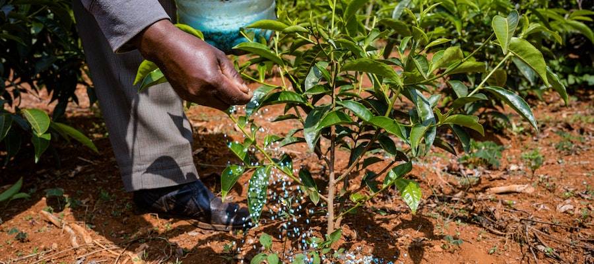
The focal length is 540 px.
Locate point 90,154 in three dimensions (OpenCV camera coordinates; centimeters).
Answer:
(-120, 13, 317)

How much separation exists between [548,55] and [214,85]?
327 centimetres

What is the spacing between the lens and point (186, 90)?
1.50 meters

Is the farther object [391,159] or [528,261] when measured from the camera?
[391,159]

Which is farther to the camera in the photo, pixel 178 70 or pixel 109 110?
pixel 109 110

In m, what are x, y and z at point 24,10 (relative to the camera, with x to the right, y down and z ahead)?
(-1.33, -0.59, 2.64)

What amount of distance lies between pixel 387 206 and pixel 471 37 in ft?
4.38

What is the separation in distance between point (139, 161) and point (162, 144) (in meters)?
0.13

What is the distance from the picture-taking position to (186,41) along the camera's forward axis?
1.50 m

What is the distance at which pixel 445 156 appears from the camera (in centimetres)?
304

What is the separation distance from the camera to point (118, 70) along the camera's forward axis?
7.30 feet

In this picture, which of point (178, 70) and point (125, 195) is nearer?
point (178, 70)

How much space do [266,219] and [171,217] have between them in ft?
1.53

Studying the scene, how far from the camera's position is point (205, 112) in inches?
148

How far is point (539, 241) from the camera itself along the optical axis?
2.16 m

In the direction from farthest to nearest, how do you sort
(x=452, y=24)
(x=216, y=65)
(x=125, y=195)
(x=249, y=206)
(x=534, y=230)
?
(x=452, y=24) → (x=125, y=195) → (x=534, y=230) → (x=249, y=206) → (x=216, y=65)

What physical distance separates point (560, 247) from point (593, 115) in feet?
6.51

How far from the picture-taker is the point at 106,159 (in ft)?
10.2

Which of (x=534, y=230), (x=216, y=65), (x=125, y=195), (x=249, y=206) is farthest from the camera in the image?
(x=125, y=195)

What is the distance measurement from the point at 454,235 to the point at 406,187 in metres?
0.57

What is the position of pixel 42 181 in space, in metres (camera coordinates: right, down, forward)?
(-1.33, 0.26, 2.84)

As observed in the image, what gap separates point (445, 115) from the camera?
64.2 inches

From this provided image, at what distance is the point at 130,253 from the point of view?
220cm
